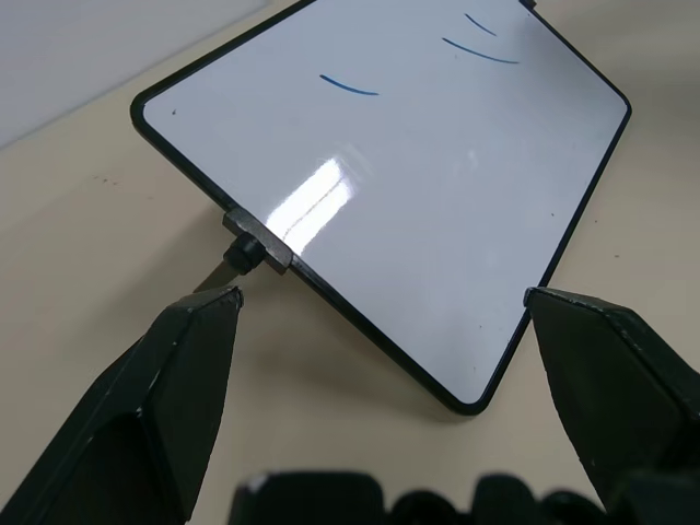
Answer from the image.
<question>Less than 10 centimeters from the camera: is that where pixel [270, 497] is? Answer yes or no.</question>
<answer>Yes.</answer>
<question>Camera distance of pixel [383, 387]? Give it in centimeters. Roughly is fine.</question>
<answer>Around 20 centimeters.</answer>
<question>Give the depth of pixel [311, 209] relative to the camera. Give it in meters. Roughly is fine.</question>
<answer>Approximately 0.19 meters.</answer>
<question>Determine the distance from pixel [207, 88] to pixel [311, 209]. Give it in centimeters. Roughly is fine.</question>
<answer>They're about 7 centimeters apart.</answer>
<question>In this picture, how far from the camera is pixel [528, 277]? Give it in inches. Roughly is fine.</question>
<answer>Maybe 9 inches.</answer>
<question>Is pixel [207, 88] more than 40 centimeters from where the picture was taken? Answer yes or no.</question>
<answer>No.</answer>
